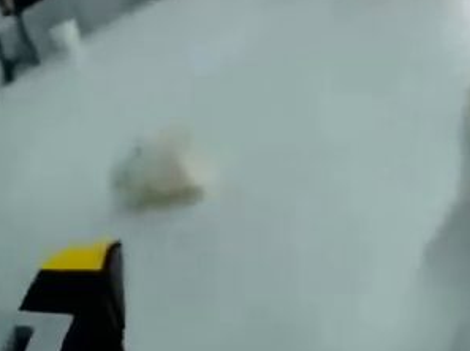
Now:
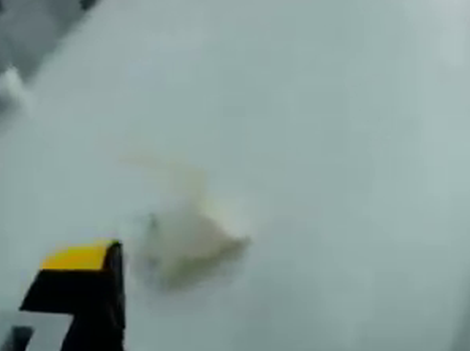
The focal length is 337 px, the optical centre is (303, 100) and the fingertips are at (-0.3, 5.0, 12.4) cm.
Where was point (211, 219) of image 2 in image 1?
[183, 165]
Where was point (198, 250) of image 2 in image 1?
[164, 185]
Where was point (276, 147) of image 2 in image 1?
[257, 136]
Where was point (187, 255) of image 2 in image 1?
[153, 185]
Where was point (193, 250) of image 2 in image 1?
[160, 183]
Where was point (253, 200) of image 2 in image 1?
[223, 163]
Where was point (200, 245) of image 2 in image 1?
[168, 181]
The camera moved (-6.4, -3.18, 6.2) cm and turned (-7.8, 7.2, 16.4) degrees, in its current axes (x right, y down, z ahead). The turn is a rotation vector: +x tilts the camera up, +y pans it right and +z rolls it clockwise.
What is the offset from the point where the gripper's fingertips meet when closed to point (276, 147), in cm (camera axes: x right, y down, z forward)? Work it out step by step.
Same point in image 1: (257, 136)
Lens distortion: small
With the camera's turn undone = (257, 136) rotated by (7.8, -7.2, -16.4) degrees = (220, 109)
Disparity in x = 220 − 276 = -56 px
Pixels from centre = 220 − 303 = -83 px
Depth = (focal length × move right − pixels from centre × move ahead) / disparity = (337 × (-6.4) − (-83) × 6.2) / (-56) = (-2156.8 − (-514.6)) / (-56) = -1642.2 / (-56) = 29.3 cm
Right of the camera = (x − centre x) × depth / focal length = (276 − 303) × 29.3 / 337 = -2.3 cm
Down from the camera = (y − centre y) × depth / focal length = (147 − 100) × 29.3 / 337 = 4.1 cm
Offset = (right, down, depth) − fingertips = (-2.3, 4.1, 29.3) − (-0.3, 5.0, 12.4) = (-2.0, -0.9, 16.9) cm
Would the fingertips close on that exact spot? no
